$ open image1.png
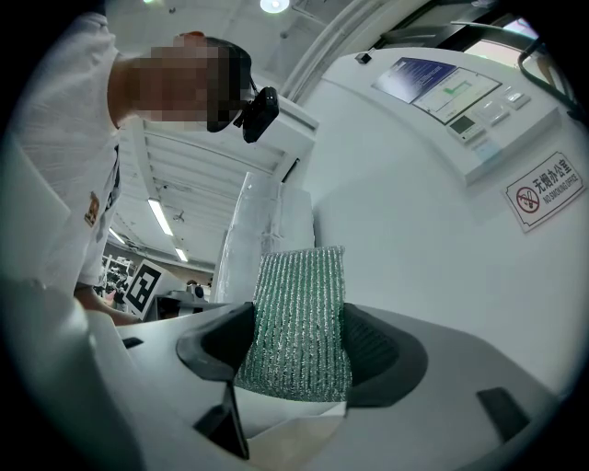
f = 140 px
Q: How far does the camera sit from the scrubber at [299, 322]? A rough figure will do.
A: That's 84 millimeters.
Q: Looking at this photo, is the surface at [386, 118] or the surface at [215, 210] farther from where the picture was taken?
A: I'd go with the surface at [215, 210].
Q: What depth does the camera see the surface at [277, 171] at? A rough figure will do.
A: I'd say 1535 millimeters.
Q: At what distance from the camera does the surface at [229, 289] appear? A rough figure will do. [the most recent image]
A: 360 millimeters.
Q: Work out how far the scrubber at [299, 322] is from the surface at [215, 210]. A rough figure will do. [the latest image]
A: Somewhere around 2536 millimeters.
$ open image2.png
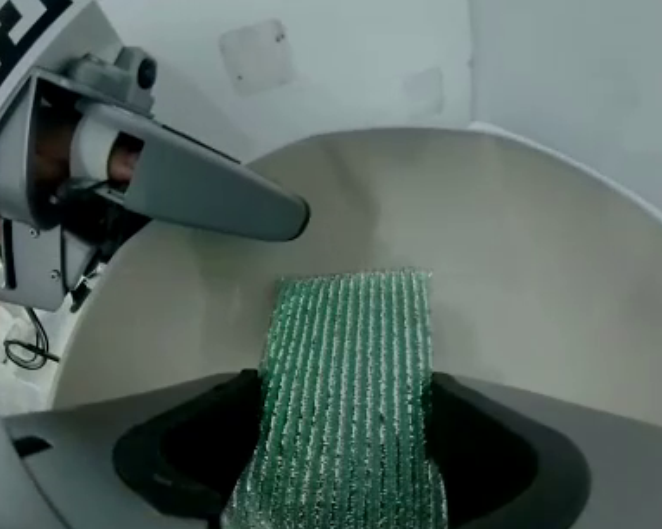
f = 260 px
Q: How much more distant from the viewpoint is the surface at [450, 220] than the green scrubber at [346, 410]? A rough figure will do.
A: By about 69 millimeters.
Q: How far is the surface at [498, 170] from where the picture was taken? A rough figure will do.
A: It's about 142 millimeters away.
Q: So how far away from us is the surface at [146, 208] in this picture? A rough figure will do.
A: It's about 85 millimeters away.
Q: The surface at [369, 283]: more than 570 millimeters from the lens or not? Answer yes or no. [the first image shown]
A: no
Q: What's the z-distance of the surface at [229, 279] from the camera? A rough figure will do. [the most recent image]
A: Approximately 138 millimeters.
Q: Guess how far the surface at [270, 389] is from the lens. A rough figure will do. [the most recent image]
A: Roughly 98 millimeters from the viewpoint.
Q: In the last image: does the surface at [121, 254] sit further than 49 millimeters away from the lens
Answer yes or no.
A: yes
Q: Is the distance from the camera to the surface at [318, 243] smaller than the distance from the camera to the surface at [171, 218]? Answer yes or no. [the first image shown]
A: yes
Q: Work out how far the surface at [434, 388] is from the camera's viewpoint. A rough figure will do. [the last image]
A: 83 millimeters, roughly.
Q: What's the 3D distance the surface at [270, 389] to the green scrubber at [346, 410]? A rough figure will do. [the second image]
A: Best guess: 31 millimeters.
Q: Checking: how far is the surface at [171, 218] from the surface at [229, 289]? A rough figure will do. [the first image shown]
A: ~2958 millimeters
